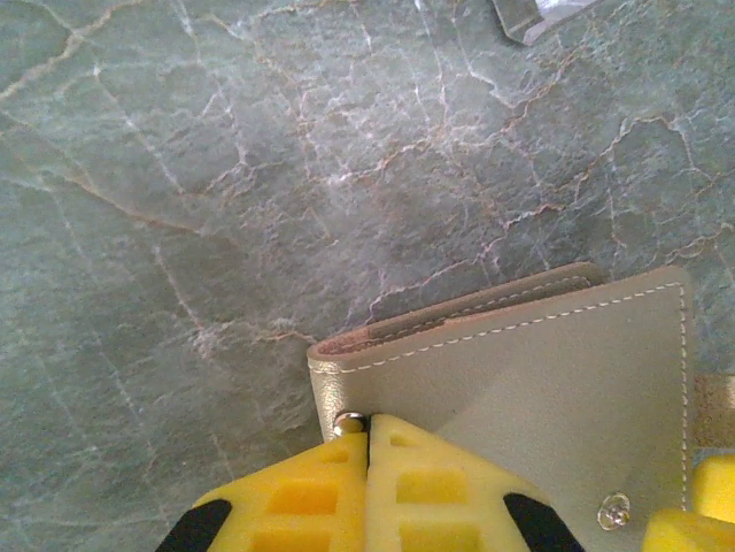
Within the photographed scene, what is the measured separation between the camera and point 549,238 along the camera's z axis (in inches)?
4.10

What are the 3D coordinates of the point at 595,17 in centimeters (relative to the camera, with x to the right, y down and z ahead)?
(5.1, -5.6, 9.7)

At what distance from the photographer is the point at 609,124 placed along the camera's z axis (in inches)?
4.05

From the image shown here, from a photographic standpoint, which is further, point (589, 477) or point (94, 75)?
point (589, 477)

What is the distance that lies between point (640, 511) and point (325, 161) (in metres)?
0.11

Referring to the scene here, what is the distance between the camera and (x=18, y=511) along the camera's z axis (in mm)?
82

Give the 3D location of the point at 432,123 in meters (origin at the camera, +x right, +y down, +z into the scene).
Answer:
(0.014, -0.031, 0.091)

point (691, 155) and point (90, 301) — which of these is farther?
point (691, 155)

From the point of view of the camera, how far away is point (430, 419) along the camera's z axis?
91 mm

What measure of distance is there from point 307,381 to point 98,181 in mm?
53

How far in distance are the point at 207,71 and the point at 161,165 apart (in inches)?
0.70

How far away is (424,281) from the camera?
9.7cm

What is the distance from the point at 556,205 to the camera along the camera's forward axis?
0.338 ft

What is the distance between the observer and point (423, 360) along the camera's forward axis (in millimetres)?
89

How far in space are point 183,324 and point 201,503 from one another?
0.03 metres

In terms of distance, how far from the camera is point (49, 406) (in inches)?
3.16

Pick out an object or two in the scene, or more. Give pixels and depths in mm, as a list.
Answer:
- reddish-brown strip [357, 338]: 93 mm
